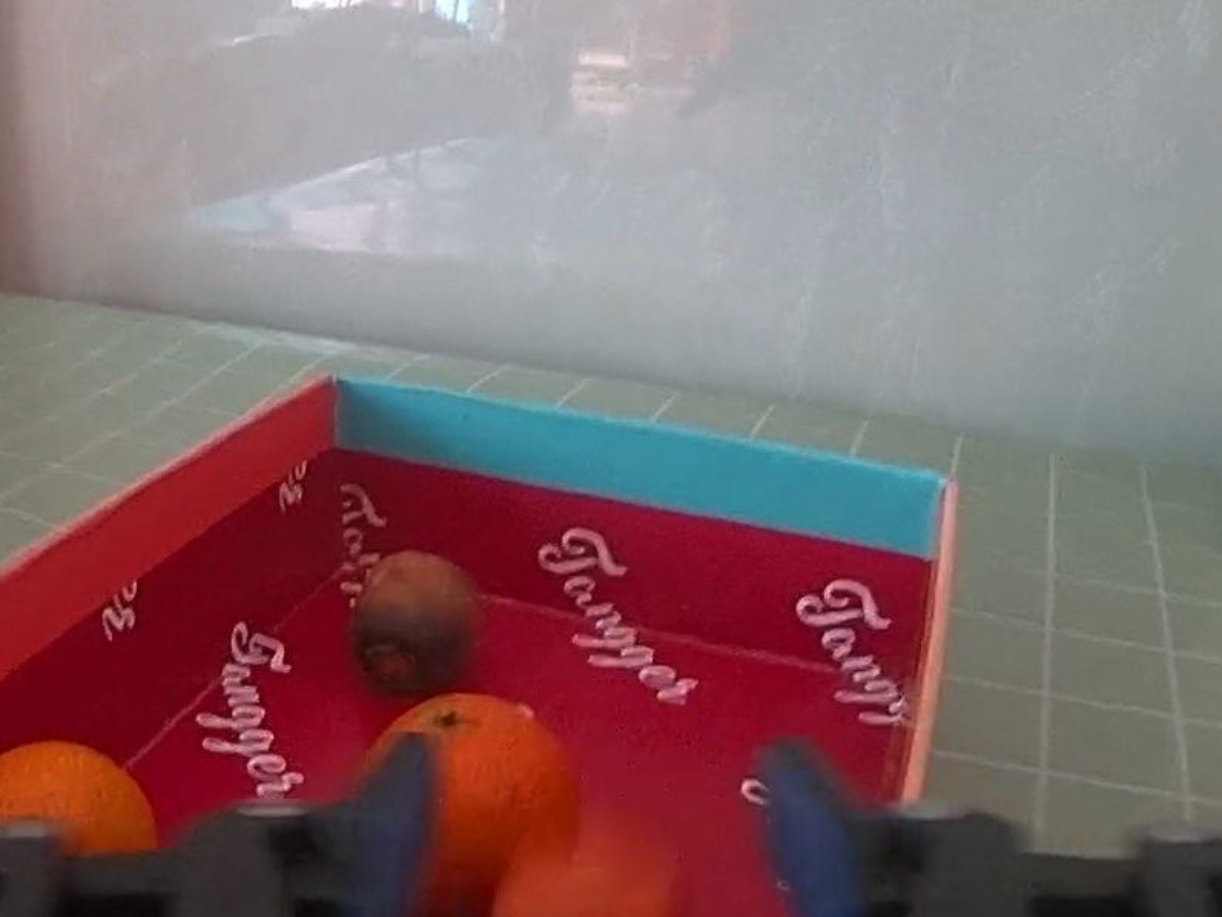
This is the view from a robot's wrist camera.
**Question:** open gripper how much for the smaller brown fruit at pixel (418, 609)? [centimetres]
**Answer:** 2.8

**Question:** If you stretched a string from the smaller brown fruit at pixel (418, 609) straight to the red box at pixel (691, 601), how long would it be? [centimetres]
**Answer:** 7.2

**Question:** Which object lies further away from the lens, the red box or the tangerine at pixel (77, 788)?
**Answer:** red box

